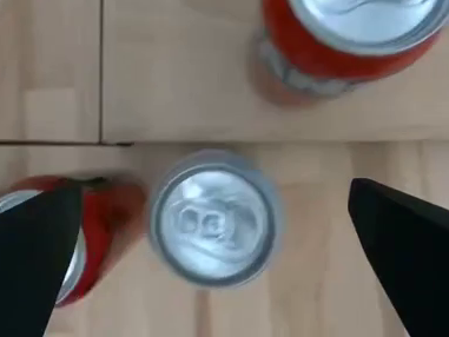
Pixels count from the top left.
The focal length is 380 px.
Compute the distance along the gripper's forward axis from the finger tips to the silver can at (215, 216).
approximately 4 cm
